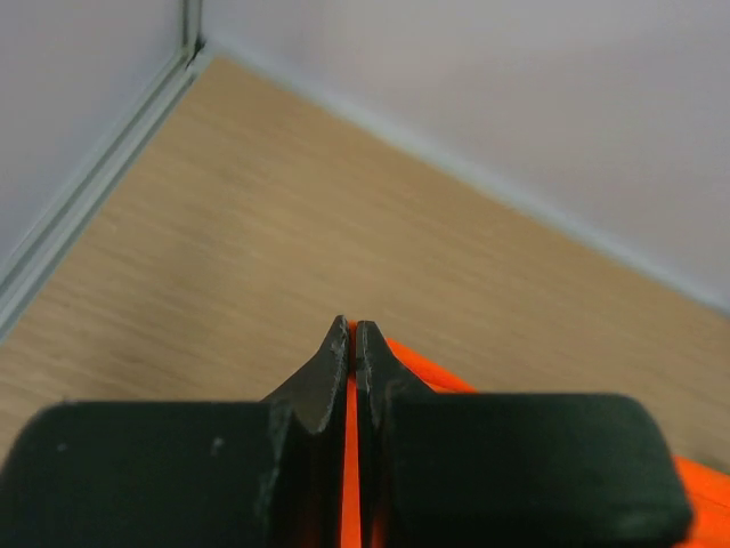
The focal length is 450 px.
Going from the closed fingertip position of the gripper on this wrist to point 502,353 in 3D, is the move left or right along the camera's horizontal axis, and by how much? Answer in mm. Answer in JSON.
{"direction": "right", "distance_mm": 199}

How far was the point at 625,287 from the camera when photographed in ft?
2.60

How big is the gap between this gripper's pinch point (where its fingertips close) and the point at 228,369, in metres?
0.40

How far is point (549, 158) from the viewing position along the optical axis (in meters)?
0.72

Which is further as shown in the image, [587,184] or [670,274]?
[670,274]

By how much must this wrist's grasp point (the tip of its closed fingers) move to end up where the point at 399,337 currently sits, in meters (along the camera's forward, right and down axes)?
(0.447, 0.048, 0.063)

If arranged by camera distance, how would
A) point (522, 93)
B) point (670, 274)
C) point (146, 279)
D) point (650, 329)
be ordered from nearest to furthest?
1. point (146, 279)
2. point (522, 93)
3. point (650, 329)
4. point (670, 274)

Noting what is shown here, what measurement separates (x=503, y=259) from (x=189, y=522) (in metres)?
0.73

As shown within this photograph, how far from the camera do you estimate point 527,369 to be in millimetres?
648

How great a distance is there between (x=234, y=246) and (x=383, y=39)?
361mm

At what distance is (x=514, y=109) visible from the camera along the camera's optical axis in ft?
2.17

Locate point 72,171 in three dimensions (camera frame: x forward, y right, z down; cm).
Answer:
(53.9, -35.7, -12.7)

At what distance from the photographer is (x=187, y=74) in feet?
2.19

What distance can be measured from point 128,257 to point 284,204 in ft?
0.68

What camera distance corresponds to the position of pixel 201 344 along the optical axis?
50.4cm

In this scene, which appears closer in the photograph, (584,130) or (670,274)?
(584,130)

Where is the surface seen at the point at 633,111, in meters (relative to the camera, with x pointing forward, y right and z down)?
(0.614, 0.371, -0.229)

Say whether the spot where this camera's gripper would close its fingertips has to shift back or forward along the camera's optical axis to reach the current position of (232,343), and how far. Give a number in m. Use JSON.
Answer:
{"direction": "forward", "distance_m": 0.368}

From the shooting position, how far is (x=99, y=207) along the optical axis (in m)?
0.53

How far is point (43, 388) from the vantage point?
43.6 centimetres

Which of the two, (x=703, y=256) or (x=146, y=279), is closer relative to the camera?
(x=146, y=279)

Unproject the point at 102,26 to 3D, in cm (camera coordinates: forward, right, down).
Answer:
(49.5, -29.5, -27.9)

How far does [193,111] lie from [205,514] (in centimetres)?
68.5

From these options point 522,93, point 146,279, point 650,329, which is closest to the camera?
point 146,279

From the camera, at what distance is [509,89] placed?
2.101 feet

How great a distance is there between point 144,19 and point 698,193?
84.3 cm

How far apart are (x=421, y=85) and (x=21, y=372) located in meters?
0.62
